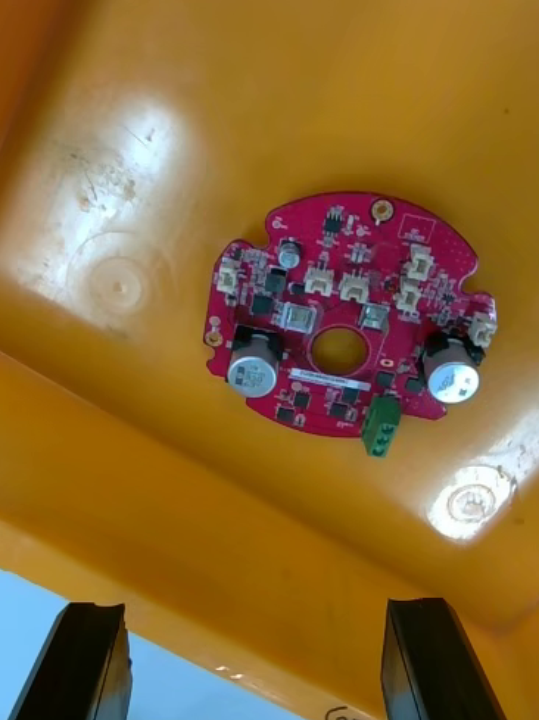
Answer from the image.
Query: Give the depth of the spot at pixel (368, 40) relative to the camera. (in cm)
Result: Roughly 16.4 cm.
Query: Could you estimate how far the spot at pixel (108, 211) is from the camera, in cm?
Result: I'd say 18.9 cm.
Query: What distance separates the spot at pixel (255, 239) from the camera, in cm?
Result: Roughly 19.0 cm from the viewpoint.
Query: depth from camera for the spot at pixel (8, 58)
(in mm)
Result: It's about 159 mm away.
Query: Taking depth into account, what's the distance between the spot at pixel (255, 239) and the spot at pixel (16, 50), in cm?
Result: Best guess: 8.8 cm.
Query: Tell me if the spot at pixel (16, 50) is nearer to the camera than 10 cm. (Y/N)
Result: N
